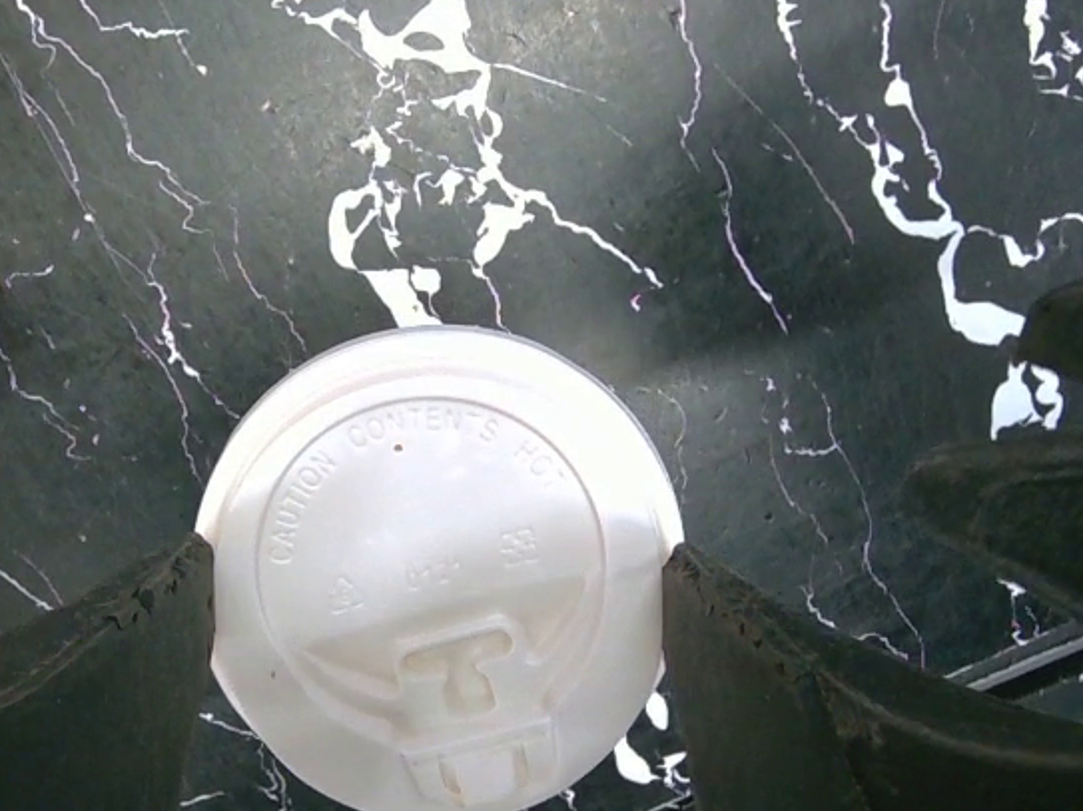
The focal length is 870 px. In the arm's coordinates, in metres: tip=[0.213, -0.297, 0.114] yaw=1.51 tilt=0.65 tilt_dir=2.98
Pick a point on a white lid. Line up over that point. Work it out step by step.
White lid: at (435, 560)
Going straight down, the gripper lands at: (437, 558)
Offset right in the picture ≈ -0.001 m
Offset up in the picture ≈ 0.001 m
Picture right, in the arm's axes = (cos(yaw), sin(yaw)) = (cos(1.51), sin(1.51)) = (0.061, 0.998)
Picture up, in the arm's axes = (-sin(yaw), cos(yaw)) = (-0.998, 0.061)
Move = offset right × picture right + offset up × picture up = -0.001 × (0.061, 0.998) + 0.001 × (-0.998, 0.061) = (-0.001, -0.001) m
Target = tip + move = (0.213, -0.297) + (-0.001, -0.001) = (0.212, -0.298) m
Length of the move = √((-0.001)² + (-0.001)²) = 0.001 m
Lined up already (within 0.02 m)? 0.001 < 0.02, so yes
